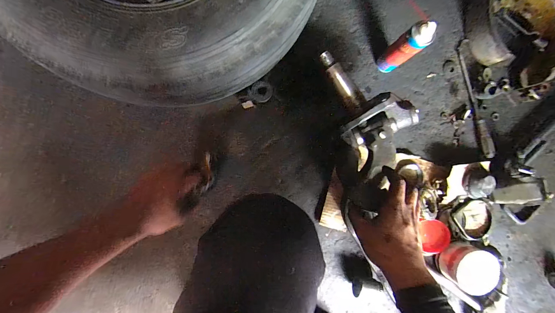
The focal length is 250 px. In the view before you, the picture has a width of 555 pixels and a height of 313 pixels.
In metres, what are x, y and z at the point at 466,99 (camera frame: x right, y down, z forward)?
(0.514, -0.155, 0.666)

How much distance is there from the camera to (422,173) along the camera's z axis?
661mm

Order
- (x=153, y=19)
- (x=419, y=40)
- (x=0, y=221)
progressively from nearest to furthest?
(x=153, y=19)
(x=419, y=40)
(x=0, y=221)

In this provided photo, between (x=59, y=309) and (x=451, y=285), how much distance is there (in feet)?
3.267

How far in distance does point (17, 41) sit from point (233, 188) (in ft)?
1.655

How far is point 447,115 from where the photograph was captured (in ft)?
2.203

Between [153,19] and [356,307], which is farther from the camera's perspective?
[356,307]

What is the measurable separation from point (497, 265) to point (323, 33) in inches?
29.32

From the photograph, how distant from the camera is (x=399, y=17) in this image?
0.658 metres

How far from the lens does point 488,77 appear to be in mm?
655

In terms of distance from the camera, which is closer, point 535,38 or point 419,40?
point 419,40

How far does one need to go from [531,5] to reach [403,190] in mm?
655

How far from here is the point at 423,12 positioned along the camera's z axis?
2.152ft

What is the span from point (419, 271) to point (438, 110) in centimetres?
49.0

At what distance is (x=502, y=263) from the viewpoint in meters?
0.659

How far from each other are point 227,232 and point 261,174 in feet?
0.991

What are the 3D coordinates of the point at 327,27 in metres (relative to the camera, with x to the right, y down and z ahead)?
(0.133, -0.344, 0.657)

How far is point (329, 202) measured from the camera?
0.653 metres

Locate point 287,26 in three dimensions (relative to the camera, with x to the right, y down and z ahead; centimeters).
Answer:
(2.1, -25.5, 48.3)

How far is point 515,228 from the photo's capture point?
0.691 meters

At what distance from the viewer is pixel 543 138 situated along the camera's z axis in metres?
0.644

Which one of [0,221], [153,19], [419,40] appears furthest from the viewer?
[0,221]
